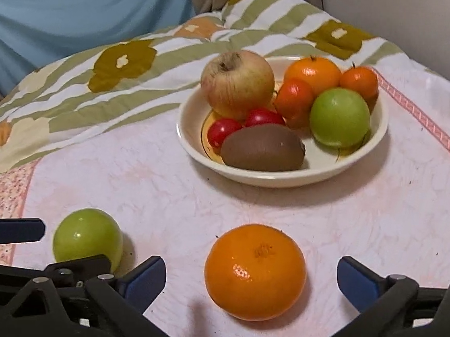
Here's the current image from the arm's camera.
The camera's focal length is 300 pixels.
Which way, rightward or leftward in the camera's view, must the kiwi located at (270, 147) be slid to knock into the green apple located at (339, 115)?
rightward

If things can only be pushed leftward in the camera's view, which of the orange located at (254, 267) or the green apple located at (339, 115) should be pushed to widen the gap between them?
the orange

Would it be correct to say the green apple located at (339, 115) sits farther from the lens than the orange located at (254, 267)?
yes

